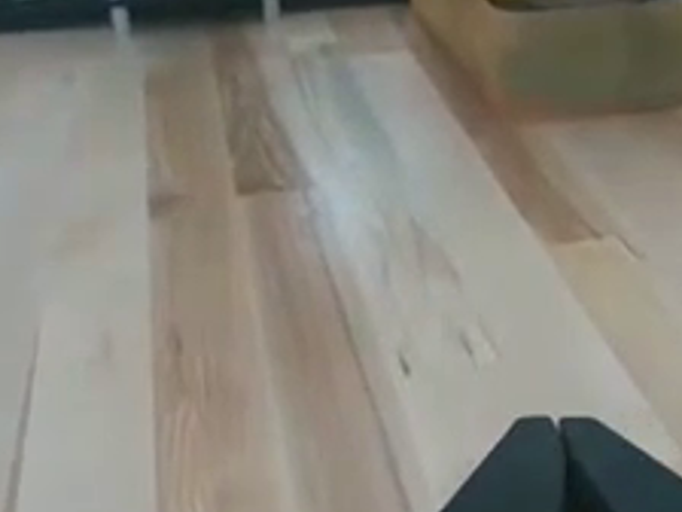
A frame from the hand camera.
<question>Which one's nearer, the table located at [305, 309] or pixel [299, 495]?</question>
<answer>pixel [299, 495]</answer>
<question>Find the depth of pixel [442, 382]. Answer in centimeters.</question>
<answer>36.9</answer>
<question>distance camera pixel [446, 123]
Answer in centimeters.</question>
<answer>56.9</answer>
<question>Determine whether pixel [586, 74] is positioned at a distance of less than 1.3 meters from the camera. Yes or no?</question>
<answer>yes</answer>
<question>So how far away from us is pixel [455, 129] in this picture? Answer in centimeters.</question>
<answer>56.4</answer>
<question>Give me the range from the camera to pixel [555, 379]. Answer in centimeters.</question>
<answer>36.6</answer>
